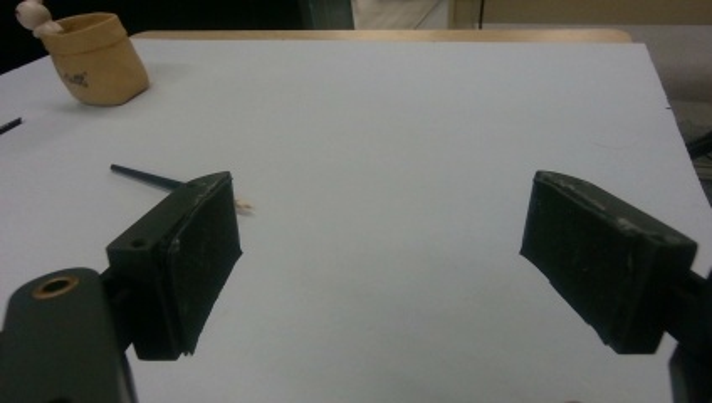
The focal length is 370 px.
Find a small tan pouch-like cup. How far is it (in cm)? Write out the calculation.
Location: (93, 52)
Endpoints: (61, 77), (130, 41)
Apparent size = sqrt((130 - 61)**2 + (77 - 41)**2) = 78 px
True size ~ 7.8 cm
Distance = focal length * true size / apparent size = 370 * 7.8 / 78 = 37.0 cm
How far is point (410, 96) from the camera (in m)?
0.321
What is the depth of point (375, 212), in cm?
22.0
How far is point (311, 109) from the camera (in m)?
0.329
